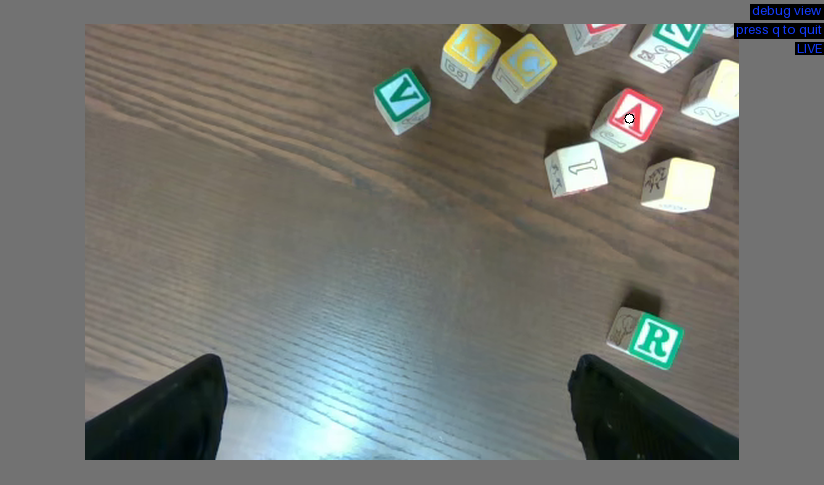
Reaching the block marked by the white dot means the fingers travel 6.3 inches to the right, 0.9 inches up and 8.3 inches forward.
